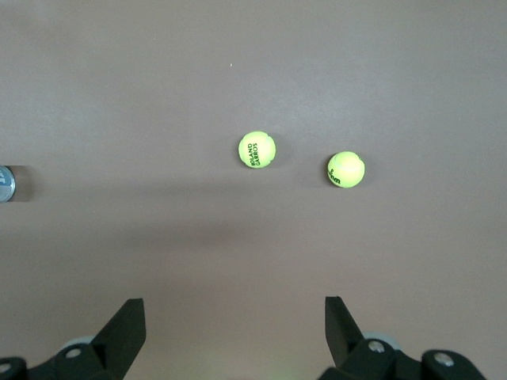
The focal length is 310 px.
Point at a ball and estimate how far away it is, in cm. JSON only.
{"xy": [257, 150], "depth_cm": 54.9}
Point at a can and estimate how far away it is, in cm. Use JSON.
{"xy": [8, 184], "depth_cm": 61.3}
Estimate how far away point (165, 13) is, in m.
0.569
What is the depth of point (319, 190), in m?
0.619
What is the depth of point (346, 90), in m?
0.586
